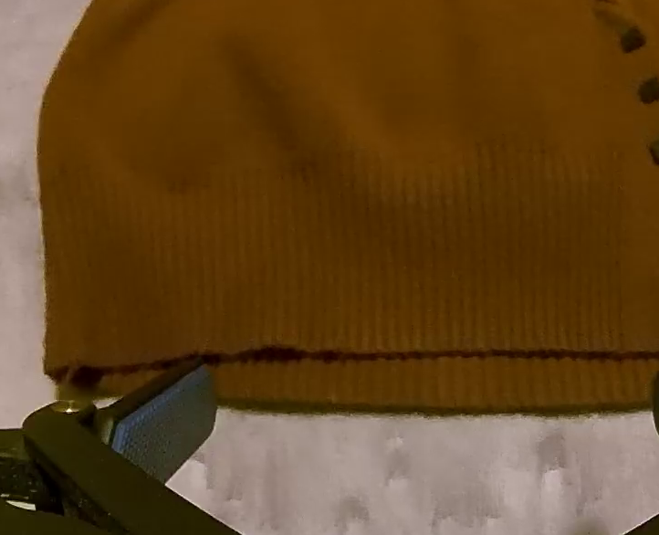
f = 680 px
Query: What distance is point (77, 15) from the camera at? I need it in centimeters. Leave out the unit.
Result: 30.7
Query: Can you tell me which is farther away, point (321, 473) or point (154, 256)?
Result: point (154, 256)
Query: Point (367, 363) — depth? I need it in centimeters. Leave out the unit.
Result: 20.4
Query: Quick one: depth of point (377, 362)? I need it in centimeters. Leave out the unit.
Result: 20.4
Query: Tell me if point (170, 208) is nearer to the camera than 40 centimetres. True or false?
Result: True.
